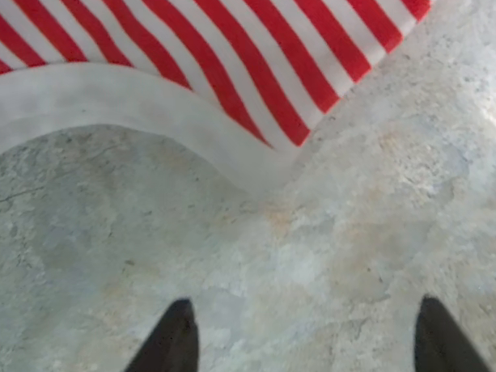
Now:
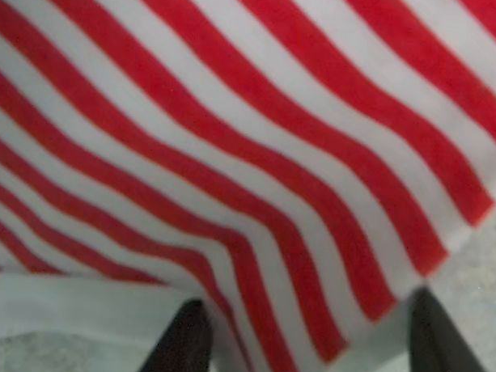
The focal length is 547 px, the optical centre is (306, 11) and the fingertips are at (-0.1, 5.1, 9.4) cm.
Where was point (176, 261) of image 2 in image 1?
[194, 64]
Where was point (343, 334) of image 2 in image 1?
[304, 121]
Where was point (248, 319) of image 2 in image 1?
[231, 112]
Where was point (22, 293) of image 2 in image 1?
[103, 80]
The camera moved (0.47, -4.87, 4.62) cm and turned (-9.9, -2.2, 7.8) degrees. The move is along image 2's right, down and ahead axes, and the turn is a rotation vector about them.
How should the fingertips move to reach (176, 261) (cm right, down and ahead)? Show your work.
Match in image 1: (194, 64)
Lens distortion: small
Without the rotation = (194, 64) rotated by (9.9, 2.2, -7.8) degrees = (218, -17)
Parallax in y = -17 - 261 = -278 px
Pixels from centre = -17 - 11 = -28 px
Depth = (focal length × move down - pixels from centre × move ahead) / parallax = (547 × (-4.87) - (-28) × 4.62) / (-278) = (-2663.89 - (-129.36)) / (-278) = -2534.53 / (-278) = 9.1 cm
Right of the camera ≈ -2.2 cm
Down from the camera ≈ 3.9 cm
Offset = (right, down, depth) - fingertips = (-2.2, 3.9, 9.1) - (-0.1, 5.1, 9.4) = (-2.1, -1.2, -0.3) cm
Is that point where the fingertips would close? maybe
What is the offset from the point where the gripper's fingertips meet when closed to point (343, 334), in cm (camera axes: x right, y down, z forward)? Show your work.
Match in image 1: (304, 121)
Lens distortion: small
Without the rotation = (304, 121) rotated by (9.9, 2.2, -7.8) degrees = (333, 23)
Parallax in y = 23 - 334 = -311 px
Pixels from centre = 23 - 11 = 12 px
Depth = (focal length × move down - pixels from centre × move ahead) / parallax = (547 × (-4.87) - 12 × 4.62) / (-311) = (-2663.89 - 55.44) / (-311) = -2719.33 / (-311) = 8.7 cm
Right of the camera ≈ 0.6 cm
Down from the camera ≈ 4.8 cm
Offset = (right, down, depth) - fingertips = (0.6, 4.8, 8.7) - (-0.1, 5.1, 9.4) = (0.7, -0.3, -0.7) cm
Is that point where the fingertips would close? yes
